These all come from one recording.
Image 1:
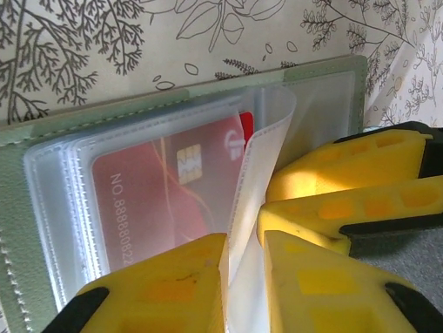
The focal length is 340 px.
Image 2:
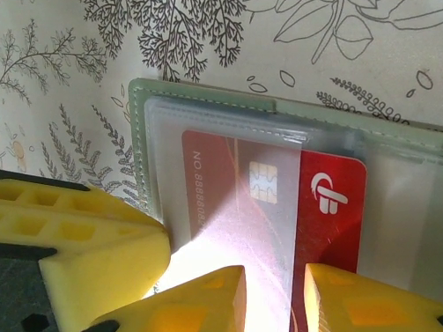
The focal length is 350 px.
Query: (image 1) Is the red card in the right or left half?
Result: Left
